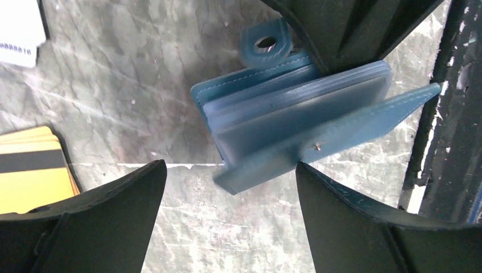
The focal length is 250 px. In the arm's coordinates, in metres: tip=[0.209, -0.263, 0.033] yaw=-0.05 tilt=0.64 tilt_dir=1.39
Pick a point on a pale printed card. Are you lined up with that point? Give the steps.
Pale printed card: pixel (20, 25)
Going straight down, the gripper lands at: (228, 154)
Gap right in the picture: about -0.115 m
Gap up in the picture: about 0.079 m
Picture right, in the arm's axes = (cos(yaw), sin(yaw)) = (cos(-0.05), sin(-0.05)) = (0.999, -0.050)
Picture up, in the arm's axes = (-sin(yaw), cos(yaw)) = (0.050, 0.999)
Move = gap right * picture right + gap up * picture up = -0.115 * (0.999, -0.050) + 0.079 * (0.050, 0.999) = (-0.111, 0.085) m
Goal = tip + move = (0.209, -0.263) + (-0.111, 0.085) = (0.098, -0.178) m
Distance to move = sqrt((-0.111)^2 + 0.085^2) = 0.140 m
Lined up (within 0.02 m)? 0.140 >= 0.02, so no
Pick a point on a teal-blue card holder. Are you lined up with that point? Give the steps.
Teal-blue card holder: pixel (295, 116)
Going straight down, the gripper lands at: (228, 154)
Gap right in the picture: about 0.030 m
Gap up in the picture: about 0.035 m
Picture right, in the arm's axes = (cos(yaw), sin(yaw)) = (cos(-0.05), sin(-0.05)) = (0.999, -0.050)
Picture up, in the arm's axes = (-sin(yaw), cos(yaw)) = (0.050, 0.999)
Move = gap right * picture right + gap up * picture up = 0.030 * (0.999, -0.050) + 0.035 * (0.050, 0.999) = (0.032, 0.033) m
Goal = tip + move = (0.209, -0.263) + (0.032, 0.033) = (0.241, -0.230) m
Distance to move = sqrt(0.032^2 + 0.033^2) = 0.046 m
Lined up (within 0.02 m)? 0.046 >= 0.02, so no
